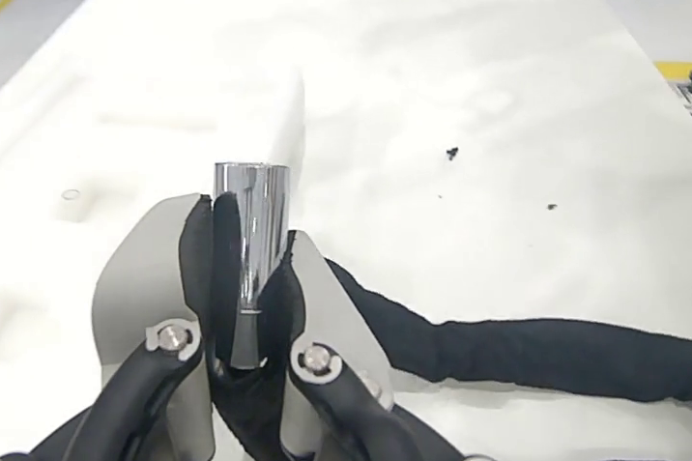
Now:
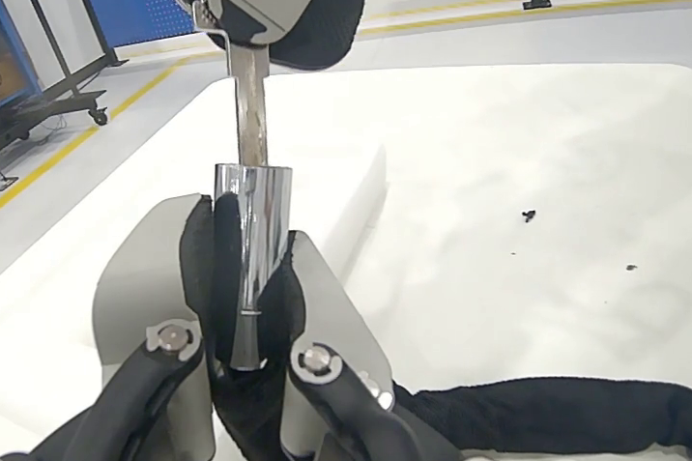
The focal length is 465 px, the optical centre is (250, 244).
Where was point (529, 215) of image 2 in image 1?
[452, 152]
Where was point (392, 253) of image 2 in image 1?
[318, 201]
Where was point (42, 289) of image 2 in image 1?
out of view
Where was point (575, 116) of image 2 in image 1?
[487, 39]
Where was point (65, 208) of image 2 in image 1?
out of view
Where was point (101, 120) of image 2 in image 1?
out of view
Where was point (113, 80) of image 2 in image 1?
out of view
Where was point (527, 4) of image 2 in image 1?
out of view
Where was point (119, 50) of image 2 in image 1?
out of view
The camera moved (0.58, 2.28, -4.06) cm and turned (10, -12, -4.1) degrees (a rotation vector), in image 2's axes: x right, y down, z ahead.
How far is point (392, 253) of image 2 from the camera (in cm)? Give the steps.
In image 1: (318, 201)
Lens distortion: small
With the camera's turn undone = (318, 201) rotated by (-10, 12, 4.1) degrees = (422, 291)
Parallax in y = 291 - 253 = 38 px
Pixels from centre = 291 - 244 = 47 px
Depth = (focal length · move down - pixels from centre · move ahead) / parallax = (465 · 2.28 - 47 · (-4.06)) / 38 = (1060.2 - (-190.82)) / 38 = 1251.02 / 38 = 32.9 cm
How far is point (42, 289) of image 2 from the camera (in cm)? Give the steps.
In image 1: out of view, so can't triangulate
Depth by eye ≈ 32.1 cm
